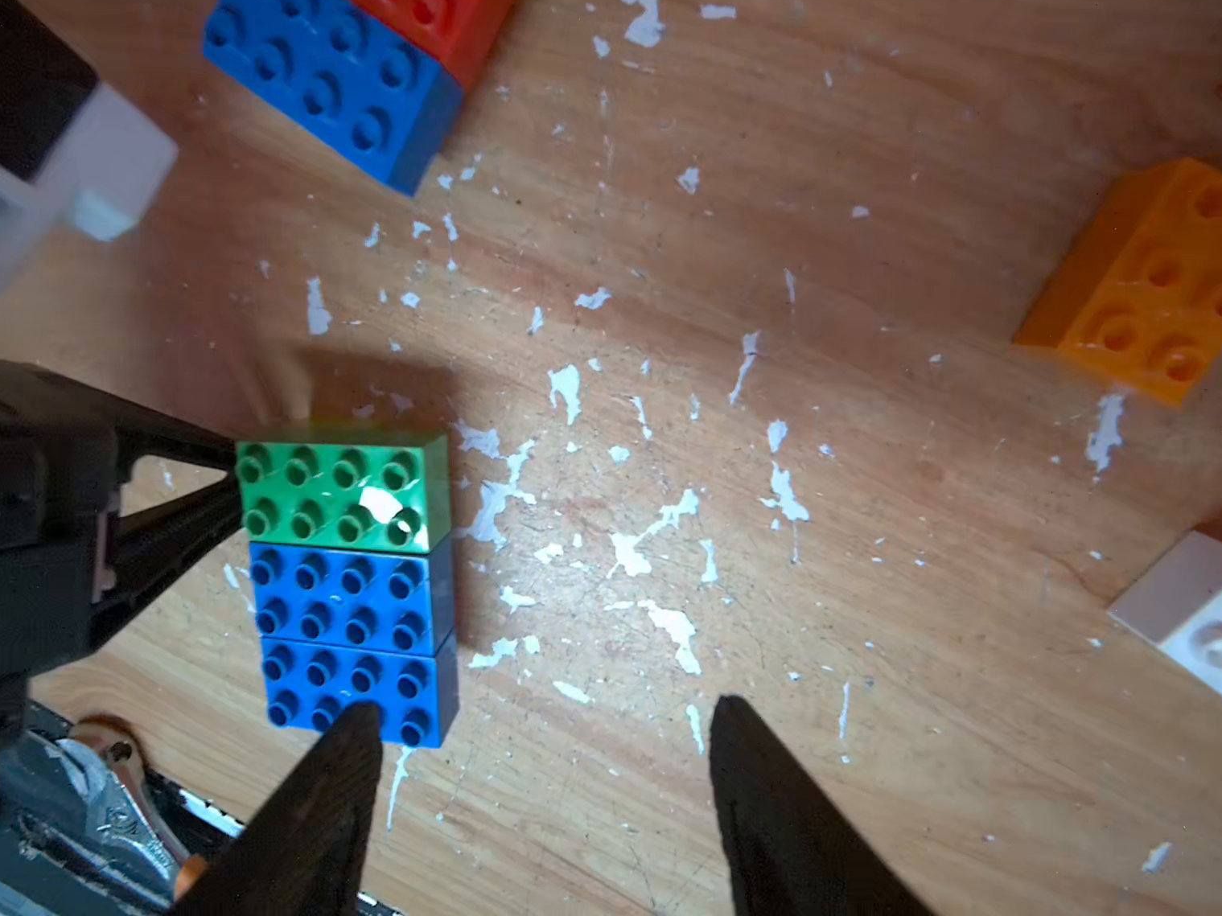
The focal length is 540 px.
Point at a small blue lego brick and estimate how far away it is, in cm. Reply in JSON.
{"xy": [319, 59], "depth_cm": 14.5}
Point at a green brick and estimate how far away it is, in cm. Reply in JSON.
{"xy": [335, 488], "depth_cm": 16.6}
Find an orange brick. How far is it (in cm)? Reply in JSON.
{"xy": [1188, 244], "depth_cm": 13.1}
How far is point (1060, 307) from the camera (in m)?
0.15
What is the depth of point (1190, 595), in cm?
14.9
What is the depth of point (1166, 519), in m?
0.16
